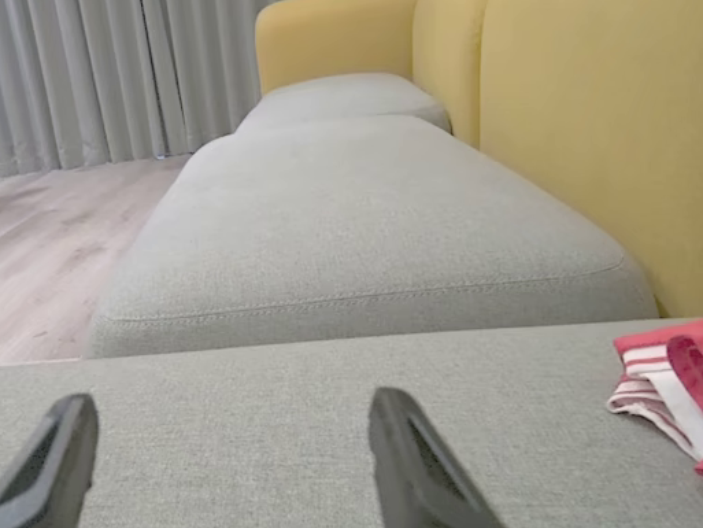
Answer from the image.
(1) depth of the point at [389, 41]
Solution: The point at [389, 41] is at a depth of 272.9cm.
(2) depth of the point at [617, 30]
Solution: The point at [617, 30] is at a depth of 82.7cm.
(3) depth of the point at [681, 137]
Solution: The point at [681, 137] is at a depth of 67.8cm.
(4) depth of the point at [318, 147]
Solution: The point at [318, 147] is at a depth of 119.1cm.
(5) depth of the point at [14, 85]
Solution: The point at [14, 85] is at a depth of 356.3cm.
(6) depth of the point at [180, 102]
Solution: The point at [180, 102] is at a depth of 362.0cm.
